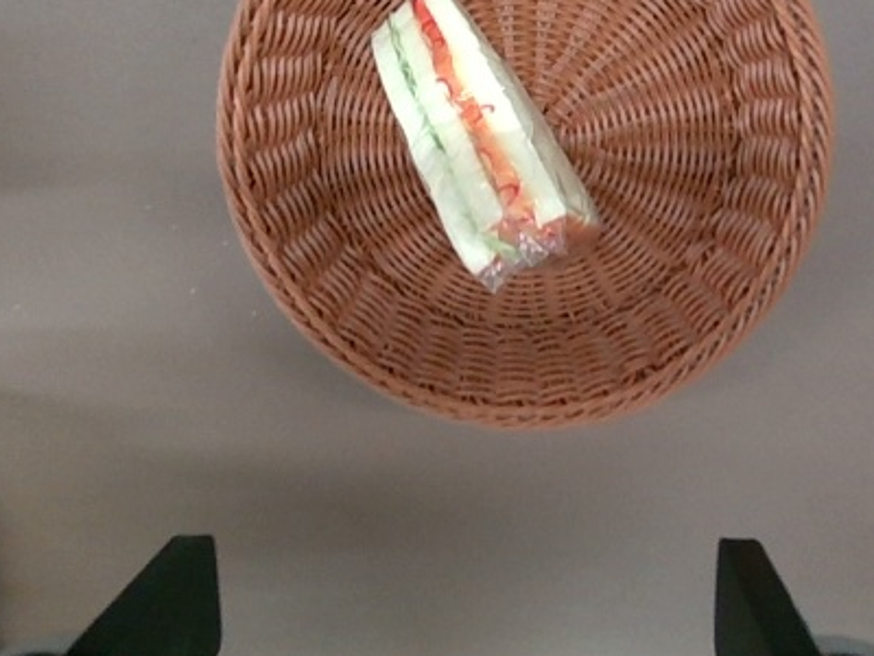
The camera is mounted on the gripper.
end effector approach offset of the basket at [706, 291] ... 11 inches
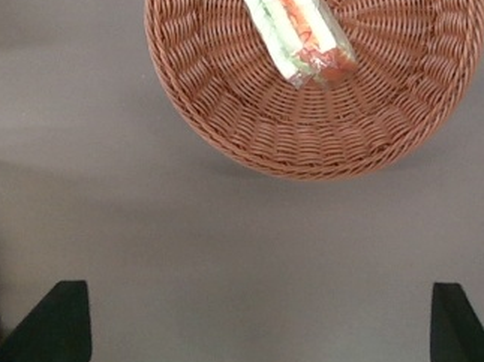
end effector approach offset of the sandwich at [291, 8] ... 12 inches
